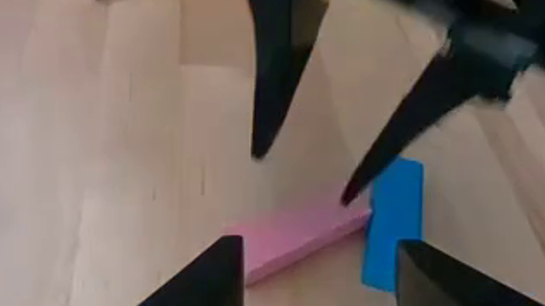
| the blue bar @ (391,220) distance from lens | 27.3 cm |
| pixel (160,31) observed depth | 36.8 cm |
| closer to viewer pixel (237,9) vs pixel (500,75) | pixel (500,75) |
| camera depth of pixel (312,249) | 26.4 cm |
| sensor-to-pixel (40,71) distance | 32.3 cm |
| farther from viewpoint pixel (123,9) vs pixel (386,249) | pixel (123,9) |
